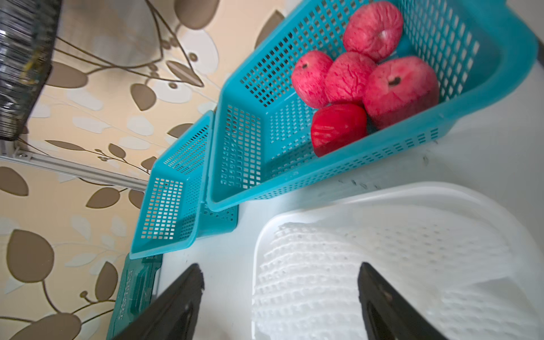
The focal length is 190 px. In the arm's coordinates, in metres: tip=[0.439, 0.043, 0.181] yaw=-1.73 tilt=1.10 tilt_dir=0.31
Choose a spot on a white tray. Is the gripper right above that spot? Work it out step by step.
White tray: pixel (450, 197)
Going straight down, the gripper lands at: (379, 272)
Gap right in the image: about 0.078 m
Gap up in the image: about 0.051 m
Image right, in the arm's axes = (cos(yaw), sin(yaw)) = (cos(-1.73), sin(-1.73)) = (-0.159, -0.987)
Image up, in the arm's axes = (-sin(yaw), cos(yaw)) = (0.987, -0.159)
Move = gap right * image right + gap up * image up = 0.078 * (-0.159, -0.987) + 0.051 * (0.987, -0.159) = (0.038, -0.085) m
Target = tip + move = (0.439, 0.043) + (0.038, -0.085) = (0.477, -0.042) m
Length of the move = sqrt(0.038^2 + (-0.085)^2) = 0.093 m
Lined up (within 0.02 m)? 0.093 >= 0.02, so no
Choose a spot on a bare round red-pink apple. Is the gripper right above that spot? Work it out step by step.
Bare round red-pink apple: pixel (373, 33)
Going straight down, the gripper lands at: (379, 272)
Gap right in the image: about 0.063 m, ignoring height (the point only appears left of the landing spot because of the viewpoint)
Gap up in the image: about 0.255 m
Image right, in the arm's axes = (cos(yaw), sin(yaw)) = (cos(-1.73), sin(-1.73)) = (-0.159, -0.987)
Image up, in the arm's axes = (-sin(yaw), cos(yaw)) = (0.987, -0.159)
Move = gap right * image right + gap up * image up = 0.063 * (-0.159, -0.987) + 0.255 * (0.987, -0.159) = (0.242, -0.103) m
Target = tip + move = (0.439, 0.043) + (0.242, -0.103) = (0.681, -0.060) m
Length of the move = sqrt(0.242^2 + (-0.103)^2) = 0.263 m
Lined up (within 0.02 m)? 0.263 >= 0.02, so no
